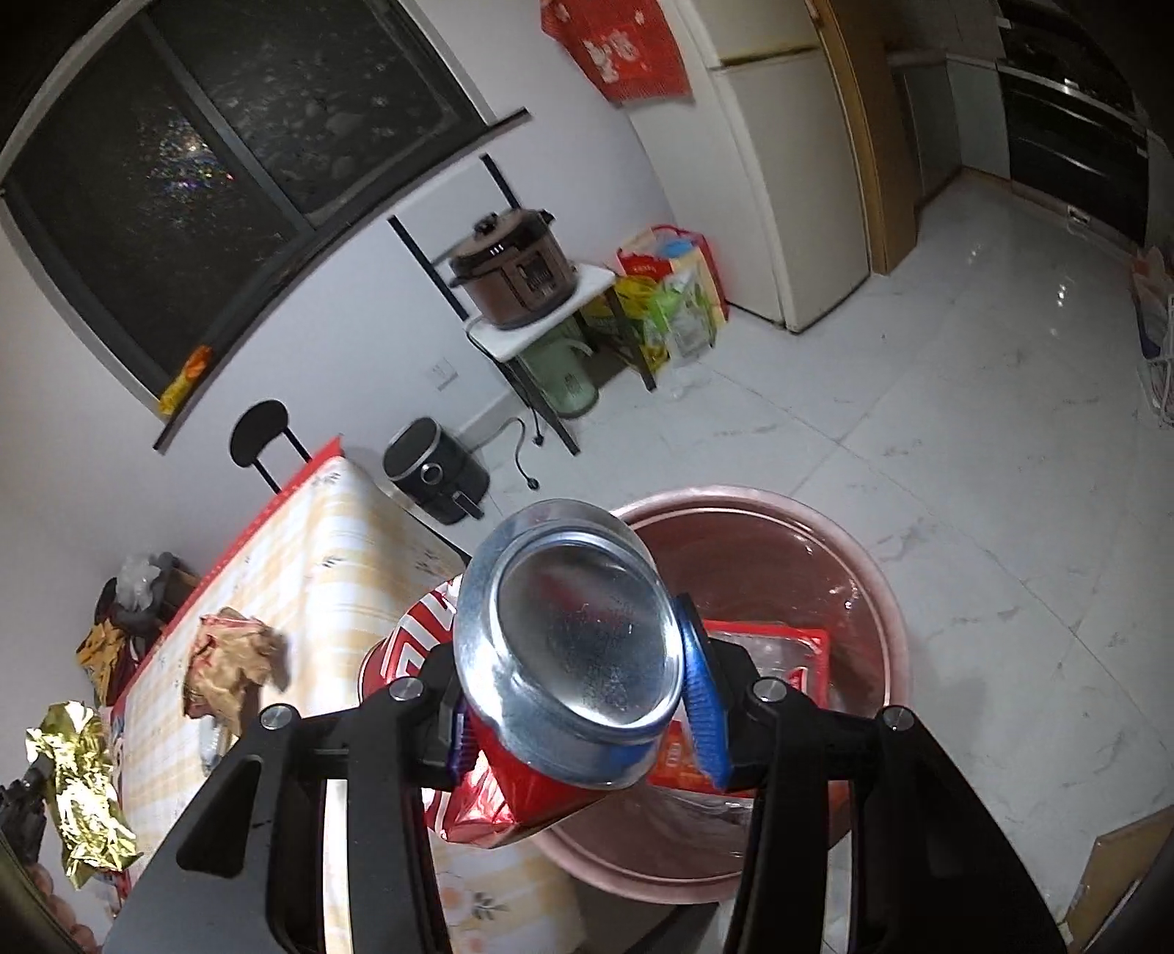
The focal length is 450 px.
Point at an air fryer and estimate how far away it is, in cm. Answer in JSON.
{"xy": [434, 470], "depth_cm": 130.9}
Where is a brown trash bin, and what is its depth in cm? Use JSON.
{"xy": [874, 580], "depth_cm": 20.8}
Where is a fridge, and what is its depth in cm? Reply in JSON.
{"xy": [800, 147], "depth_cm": 83.8}
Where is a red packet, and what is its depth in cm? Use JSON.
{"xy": [778, 646], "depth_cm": 31.6}
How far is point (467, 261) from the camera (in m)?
0.97
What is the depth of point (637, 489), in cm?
121.8
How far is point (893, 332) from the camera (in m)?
1.10
